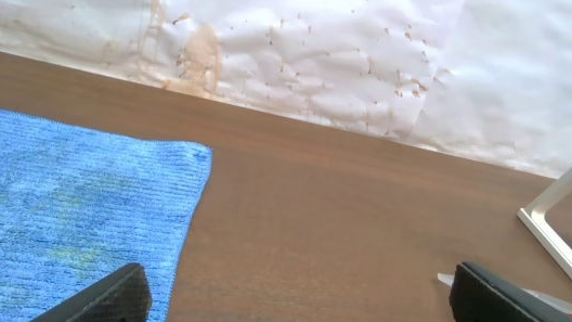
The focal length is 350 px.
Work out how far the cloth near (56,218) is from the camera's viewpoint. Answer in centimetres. 30.5 centimeters.
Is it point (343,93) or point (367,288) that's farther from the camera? Point (343,93).
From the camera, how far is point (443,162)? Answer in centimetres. 61.8 centimeters.
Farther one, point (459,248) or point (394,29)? Point (394,29).
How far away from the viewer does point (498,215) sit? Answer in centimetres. 50.7 centimeters.
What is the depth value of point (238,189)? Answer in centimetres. 40.8 centimeters.
